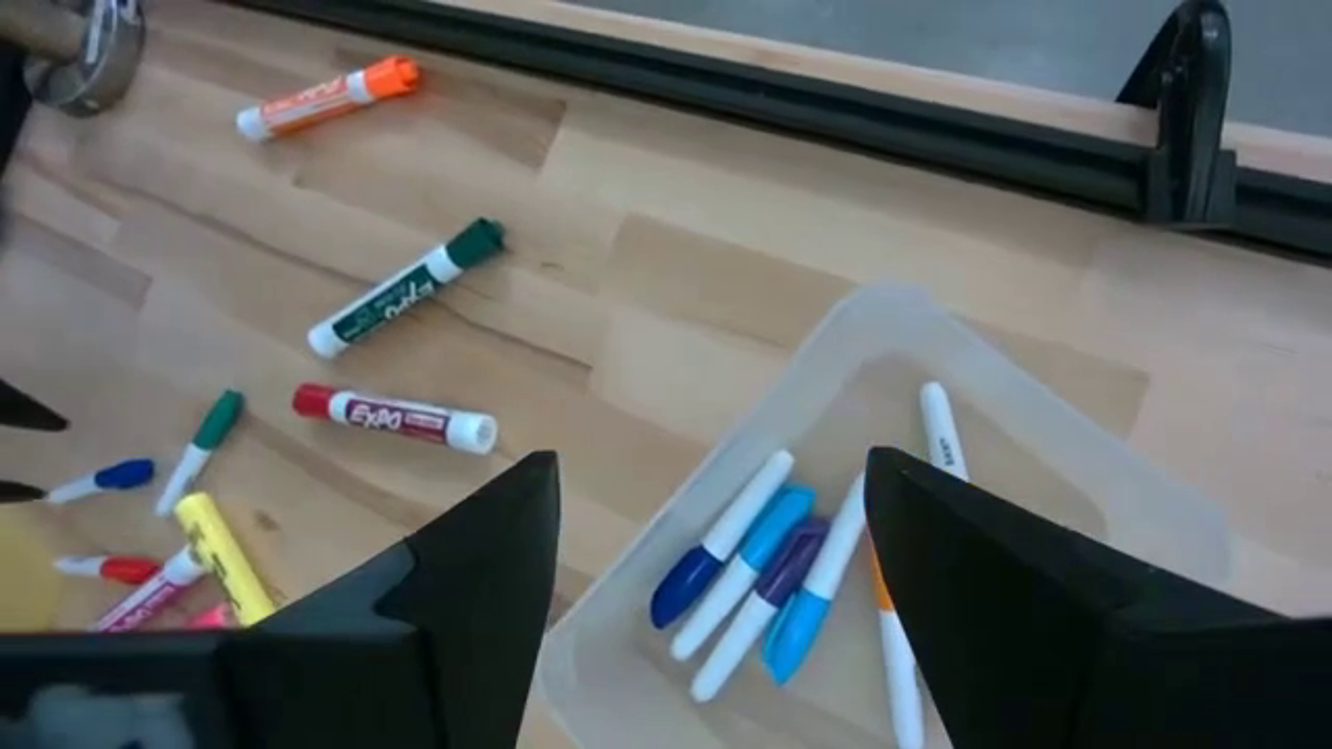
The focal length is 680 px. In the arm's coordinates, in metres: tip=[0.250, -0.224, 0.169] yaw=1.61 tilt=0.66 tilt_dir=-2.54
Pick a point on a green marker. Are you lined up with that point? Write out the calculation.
Green marker: at (406, 290)
Going straight down, the gripper lands at: (855, 494)
Offset right in the picture ≈ -0.210 m
Offset up in the picture ≈ 0.099 m
Picture right, in the arm's axes = (cos(yaw), sin(yaw)) = (cos(1.61), sin(1.61)) = (-0.039, 0.999)
Picture up, in the arm's axes = (-sin(yaw), cos(yaw)) = (-0.999, -0.039)
Move = offset right × picture right + offset up × picture up = -0.210 × (-0.039, 0.999) + 0.099 × (-0.999, -0.039) = (-0.091, -0.214) m
Target = tip + move = (0.250, -0.224) + (-0.091, -0.214) = (0.159, -0.438) m
Length of the move = √((-0.091)² + (-0.214)²) = 0.233 m
Lined up (within 0.02 m)? 0.233 ≥ 0.02, so no
